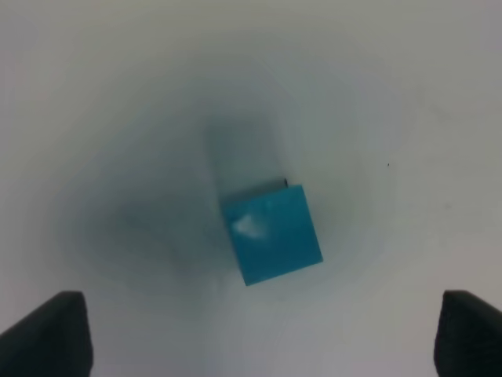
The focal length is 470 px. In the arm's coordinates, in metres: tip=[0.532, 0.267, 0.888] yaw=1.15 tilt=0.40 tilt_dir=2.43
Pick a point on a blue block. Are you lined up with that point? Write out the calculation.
Blue block: pixel (271, 227)
Spot straight below the gripper: (235, 249)
Gap right in the image ≈ 0.017 m
Gap up in the image ≈ 0.010 m
Image right, in the arm's axes = (cos(yaw), sin(yaw)) = (cos(1.15), sin(1.15)) = (0.408, 0.913)
Image up, in the arm's axes = (-sin(yaw), cos(yaw)) = (-0.913, 0.408)
Move = gap right × image right + gap up × image up = 0.017 × (0.408, 0.913) + 0.010 × (-0.913, 0.408) = (-0.002, 0.020) m
New position = tip + move = (0.532, 0.267) + (-0.002, 0.020) = (0.530, 0.287) m
Distance to move = √((-0.002)² + 0.020²) = 0.02010 m
Lined up (within 0.02 m)? 0.02010 ≥ 0.02, so no
